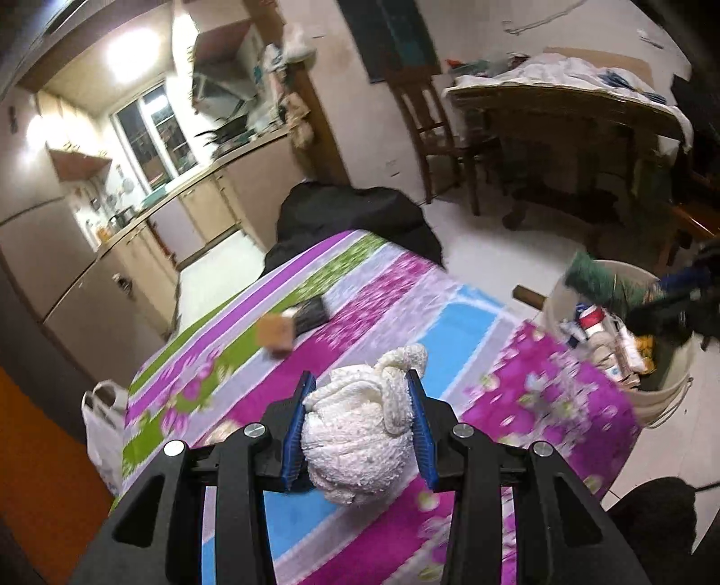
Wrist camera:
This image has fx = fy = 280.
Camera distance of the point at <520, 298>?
Roughly 66 cm from the viewpoint.

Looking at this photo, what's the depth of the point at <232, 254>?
About 231 cm from the camera.

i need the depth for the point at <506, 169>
I'd say 139 cm.

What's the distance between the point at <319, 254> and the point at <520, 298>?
Around 54 cm, point to point.

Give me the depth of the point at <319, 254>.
I'd estimate 51 cm.

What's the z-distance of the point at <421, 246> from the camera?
Maybe 125 cm.

